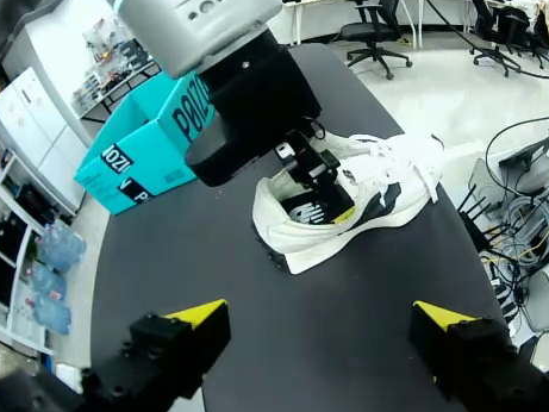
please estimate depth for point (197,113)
~54.9cm
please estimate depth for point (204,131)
~21.5cm
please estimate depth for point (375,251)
~29.6cm
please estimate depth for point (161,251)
~41.9cm
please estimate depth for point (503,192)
~67.1cm
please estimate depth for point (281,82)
~15.8cm
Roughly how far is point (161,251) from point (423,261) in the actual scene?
~42.0cm
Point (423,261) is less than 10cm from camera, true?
nope
